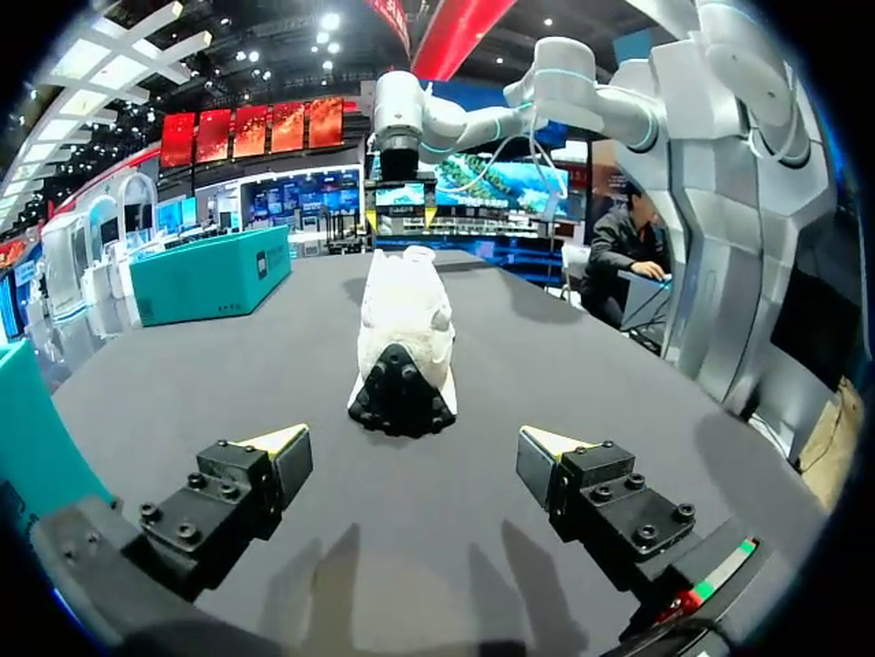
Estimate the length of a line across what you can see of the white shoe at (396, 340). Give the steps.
Physical size ~ 7.0 cm
Endpoints: (358, 340), (453, 340)
Size in pixels = 453 - 358 = 95 px
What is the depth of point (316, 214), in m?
5.086
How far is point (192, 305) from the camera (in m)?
0.411
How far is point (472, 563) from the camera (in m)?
0.117
